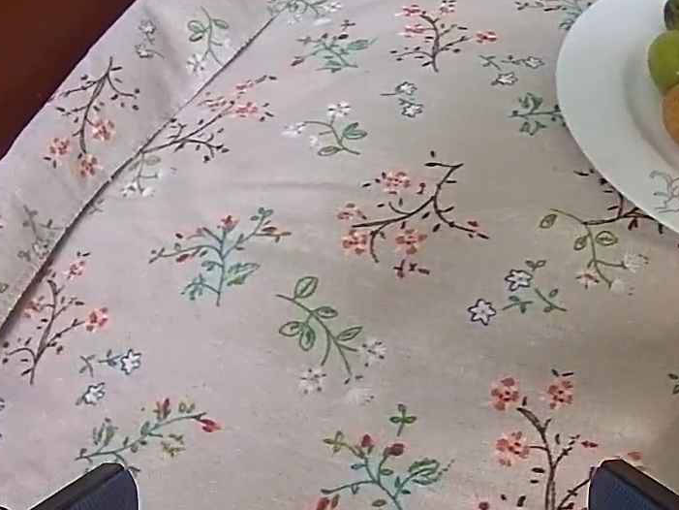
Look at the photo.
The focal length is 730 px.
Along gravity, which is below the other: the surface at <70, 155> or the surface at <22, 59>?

surface at <70, 155>

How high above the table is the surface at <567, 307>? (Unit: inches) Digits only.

0.0

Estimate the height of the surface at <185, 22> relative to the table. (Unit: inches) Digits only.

0.9

